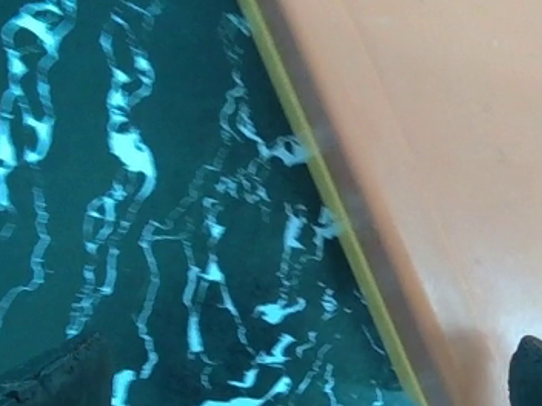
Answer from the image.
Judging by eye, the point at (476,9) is 17.7 centimeters from the camera.
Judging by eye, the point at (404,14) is 17.7 centimeters from the camera.
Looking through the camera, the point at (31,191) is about 33.0 centimeters away.
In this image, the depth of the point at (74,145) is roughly 33.2 centimeters.
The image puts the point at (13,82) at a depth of 33.9 centimeters.
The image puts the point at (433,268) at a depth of 16.4 centimeters.
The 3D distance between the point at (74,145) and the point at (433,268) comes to 22.0 centimeters.
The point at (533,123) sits 17.1 centimeters from the camera.
